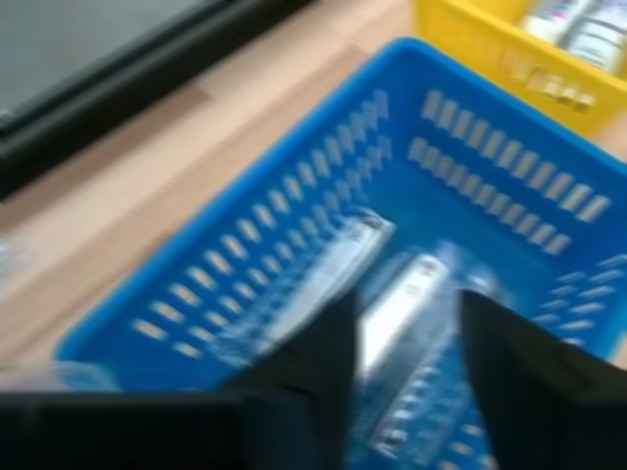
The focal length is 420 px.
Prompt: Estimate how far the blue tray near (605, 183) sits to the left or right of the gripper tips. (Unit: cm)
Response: 6.6 centimetres right

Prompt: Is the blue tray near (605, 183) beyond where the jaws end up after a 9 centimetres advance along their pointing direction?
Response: No

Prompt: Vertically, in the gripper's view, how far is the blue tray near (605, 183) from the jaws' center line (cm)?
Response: 2.5 centimetres up

